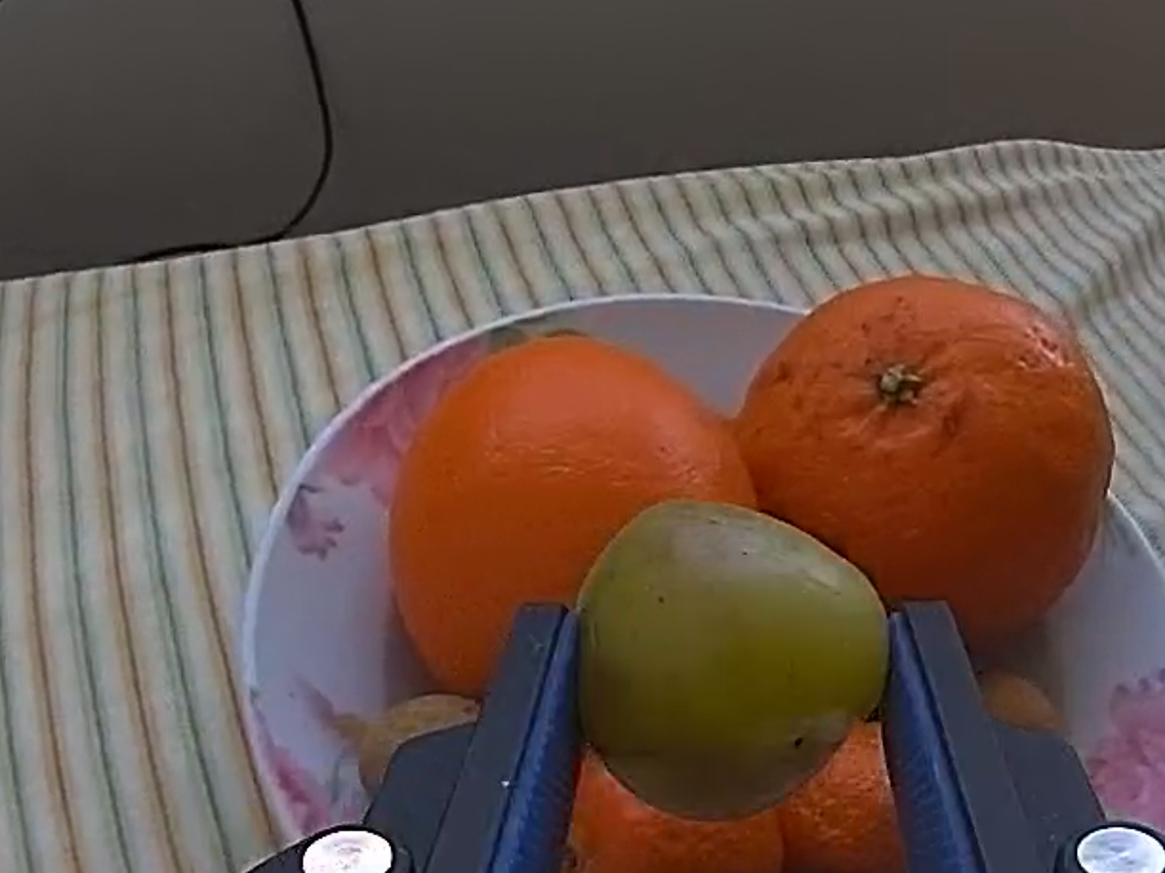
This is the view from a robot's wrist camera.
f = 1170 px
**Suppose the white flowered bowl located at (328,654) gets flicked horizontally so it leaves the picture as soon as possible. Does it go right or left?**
Left

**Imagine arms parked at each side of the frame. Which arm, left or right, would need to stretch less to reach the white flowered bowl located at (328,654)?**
Left

